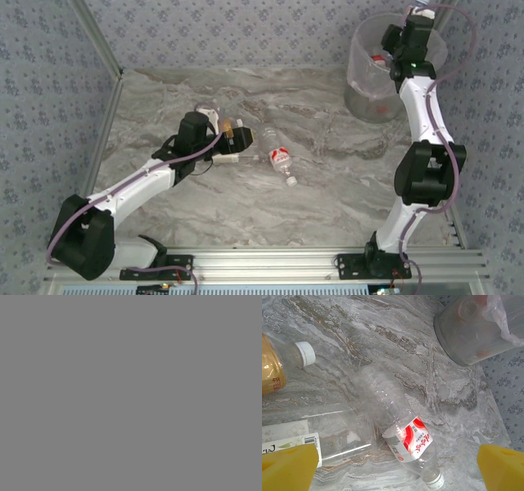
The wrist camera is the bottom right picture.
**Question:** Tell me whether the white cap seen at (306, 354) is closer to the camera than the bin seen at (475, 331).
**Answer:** yep

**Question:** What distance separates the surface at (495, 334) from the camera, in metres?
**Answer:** 0.382 m

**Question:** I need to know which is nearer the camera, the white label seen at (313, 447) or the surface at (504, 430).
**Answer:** the white label seen at (313, 447)

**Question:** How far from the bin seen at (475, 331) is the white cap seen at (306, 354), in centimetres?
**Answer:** 39.7 cm

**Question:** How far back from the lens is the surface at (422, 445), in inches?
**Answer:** 9.5 in

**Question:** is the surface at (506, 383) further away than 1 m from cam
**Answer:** nope

